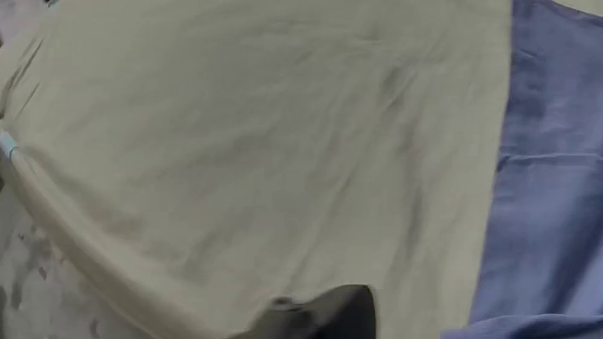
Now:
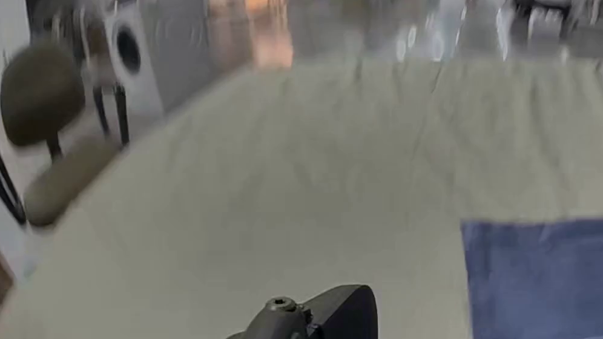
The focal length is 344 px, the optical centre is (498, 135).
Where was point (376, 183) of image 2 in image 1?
out of view
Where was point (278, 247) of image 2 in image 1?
out of view
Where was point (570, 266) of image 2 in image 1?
[597, 41]
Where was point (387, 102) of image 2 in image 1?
out of view
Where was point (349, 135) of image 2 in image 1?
out of view
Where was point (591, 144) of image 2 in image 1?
out of view
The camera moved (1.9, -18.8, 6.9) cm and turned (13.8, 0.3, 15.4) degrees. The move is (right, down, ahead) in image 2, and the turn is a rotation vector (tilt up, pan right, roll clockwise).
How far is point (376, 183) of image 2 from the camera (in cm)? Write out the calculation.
Same point in image 1: out of view, so can't triangulate
Estimated depth ≈ 46.1 cm
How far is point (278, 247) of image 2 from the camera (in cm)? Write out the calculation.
Same point in image 1: out of view, so can't triangulate
Estimated depth ≈ 34.6 cm
